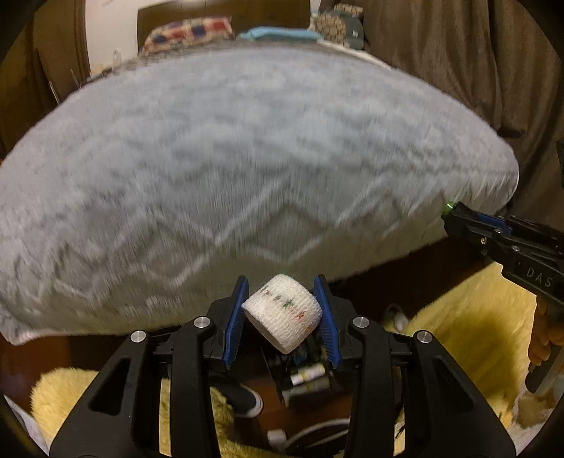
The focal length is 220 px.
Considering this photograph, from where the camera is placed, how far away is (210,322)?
7.1cm

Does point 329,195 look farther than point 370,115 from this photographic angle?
No

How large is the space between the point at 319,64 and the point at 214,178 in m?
0.459

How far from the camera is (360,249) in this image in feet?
0.715

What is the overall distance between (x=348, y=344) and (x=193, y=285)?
14.4cm

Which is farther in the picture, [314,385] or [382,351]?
[314,385]

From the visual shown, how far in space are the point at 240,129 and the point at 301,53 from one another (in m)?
0.620

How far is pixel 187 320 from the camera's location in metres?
0.199

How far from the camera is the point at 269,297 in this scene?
9.3cm

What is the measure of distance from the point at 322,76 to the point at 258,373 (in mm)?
631

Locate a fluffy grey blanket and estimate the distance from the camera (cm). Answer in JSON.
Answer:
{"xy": [247, 159], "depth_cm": 15.4}

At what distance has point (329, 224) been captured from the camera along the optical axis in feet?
0.582

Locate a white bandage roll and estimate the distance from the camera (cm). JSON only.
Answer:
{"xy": [283, 312], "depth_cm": 8.8}

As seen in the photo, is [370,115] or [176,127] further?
[370,115]

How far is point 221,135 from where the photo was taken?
0.531ft

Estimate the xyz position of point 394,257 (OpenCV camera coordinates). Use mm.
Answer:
(160, 44, 279)

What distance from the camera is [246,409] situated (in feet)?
1.180

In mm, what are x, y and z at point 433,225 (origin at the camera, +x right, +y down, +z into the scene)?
(207, -2, 246)

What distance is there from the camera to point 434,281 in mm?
588

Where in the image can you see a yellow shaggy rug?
(475, 317)
